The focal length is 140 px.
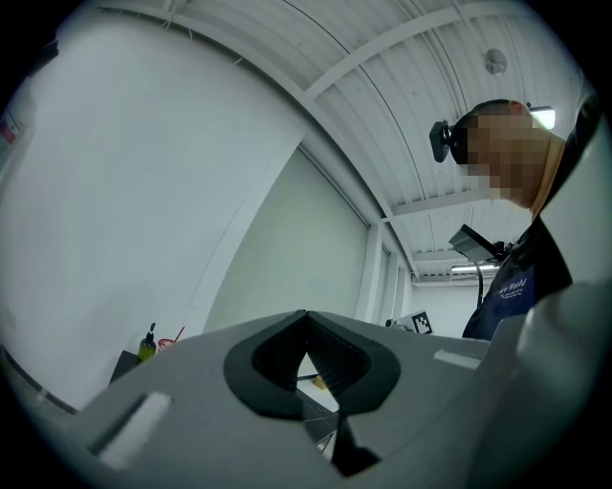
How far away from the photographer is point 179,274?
50.3cm

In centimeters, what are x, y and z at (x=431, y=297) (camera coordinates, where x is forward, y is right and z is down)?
(332.1, 375.5, 165.6)

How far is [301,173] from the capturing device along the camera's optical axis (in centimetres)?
127.5

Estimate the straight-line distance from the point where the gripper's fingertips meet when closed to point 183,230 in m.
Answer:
0.704

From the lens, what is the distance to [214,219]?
635 millimetres

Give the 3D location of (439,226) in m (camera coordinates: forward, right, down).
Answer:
(1.960, 2.317, -0.263)

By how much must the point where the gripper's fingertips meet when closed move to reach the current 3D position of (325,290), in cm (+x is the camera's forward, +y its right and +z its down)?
(120.3, 18.3, 40.8)

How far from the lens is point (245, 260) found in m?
0.847

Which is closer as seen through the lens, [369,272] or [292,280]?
[292,280]

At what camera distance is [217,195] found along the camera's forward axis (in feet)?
2.130

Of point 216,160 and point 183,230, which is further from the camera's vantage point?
point 216,160

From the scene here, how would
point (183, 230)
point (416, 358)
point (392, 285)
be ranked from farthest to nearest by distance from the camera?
1. point (392, 285)
2. point (183, 230)
3. point (416, 358)

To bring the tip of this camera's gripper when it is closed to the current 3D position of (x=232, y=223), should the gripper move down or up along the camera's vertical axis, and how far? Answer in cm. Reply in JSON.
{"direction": "up", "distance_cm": 15.1}

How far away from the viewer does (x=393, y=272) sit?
248.3 centimetres

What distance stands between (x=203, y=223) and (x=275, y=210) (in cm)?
53.6

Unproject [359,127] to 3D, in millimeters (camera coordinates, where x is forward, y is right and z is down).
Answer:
(1212, 556, -1189)

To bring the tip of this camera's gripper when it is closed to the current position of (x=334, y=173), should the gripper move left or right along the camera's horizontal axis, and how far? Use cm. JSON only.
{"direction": "right", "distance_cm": 31.5}

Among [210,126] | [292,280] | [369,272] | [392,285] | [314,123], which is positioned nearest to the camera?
[210,126]

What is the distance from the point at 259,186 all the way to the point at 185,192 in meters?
0.406

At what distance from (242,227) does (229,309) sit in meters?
0.484

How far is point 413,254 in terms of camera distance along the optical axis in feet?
9.683

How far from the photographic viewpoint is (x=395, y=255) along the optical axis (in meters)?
2.621

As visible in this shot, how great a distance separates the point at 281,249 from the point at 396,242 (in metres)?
2.414

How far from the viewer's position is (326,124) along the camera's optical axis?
1126 mm

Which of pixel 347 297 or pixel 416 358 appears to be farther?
pixel 347 297

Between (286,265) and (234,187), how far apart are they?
2.049 feet

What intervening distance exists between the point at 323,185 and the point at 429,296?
180.25 inches
